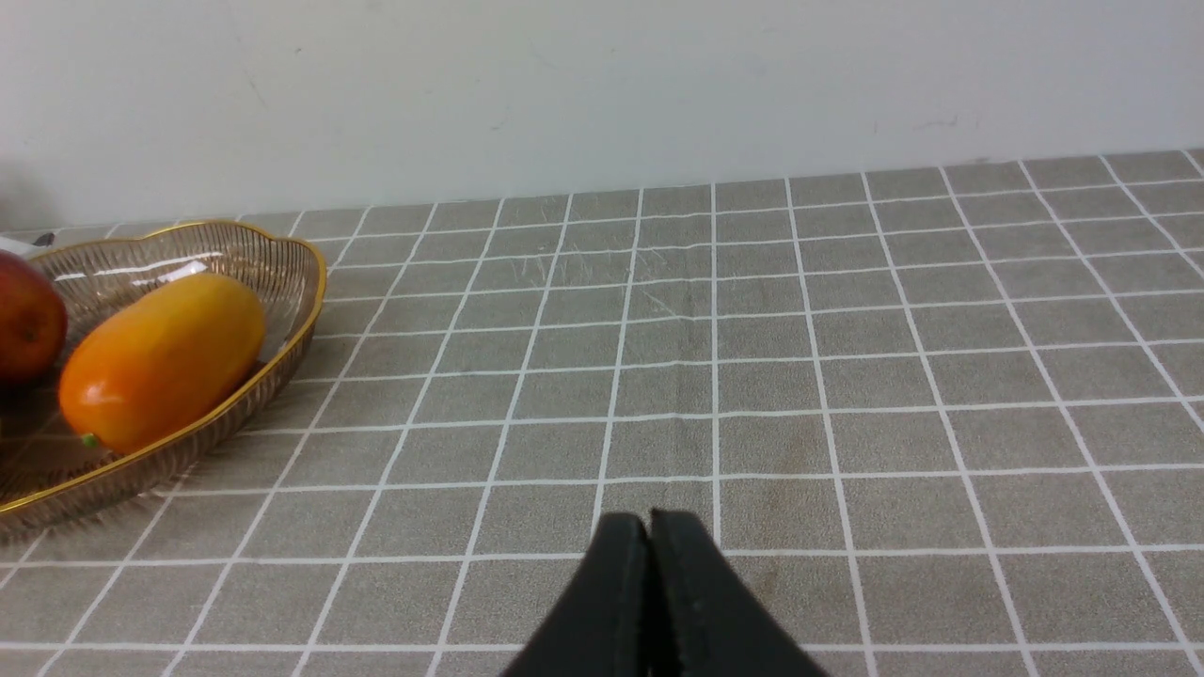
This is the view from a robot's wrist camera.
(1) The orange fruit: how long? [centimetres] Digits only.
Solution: 10.7
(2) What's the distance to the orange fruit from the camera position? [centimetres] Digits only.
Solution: 37.1
